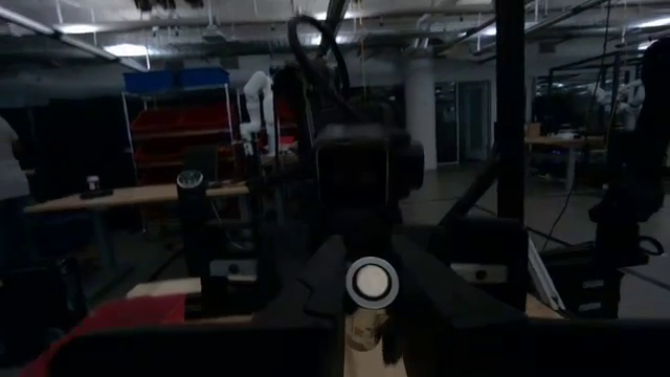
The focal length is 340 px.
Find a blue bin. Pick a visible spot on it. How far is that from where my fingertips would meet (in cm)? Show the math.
Where the fingertips would meet: pixel (368, 250), depth: about 11.0 cm
Blue bin: pixel (154, 82), depth: about 352.9 cm
Ahead = object depth - fingertip depth = 352.9 - 11.0 = 341.9 cm
Right of the fingertips: about -193.0 cm
Down from the fingertips: about -116.8 cm
Straight-line distance = sqrt(ahead^2 + right^2 + down^2) = sqrt(341.9^2 + (-193.0)^2 + (-116.8)^2) = 409.6 cm
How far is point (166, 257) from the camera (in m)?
3.163
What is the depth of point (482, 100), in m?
4.937
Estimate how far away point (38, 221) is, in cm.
263.9
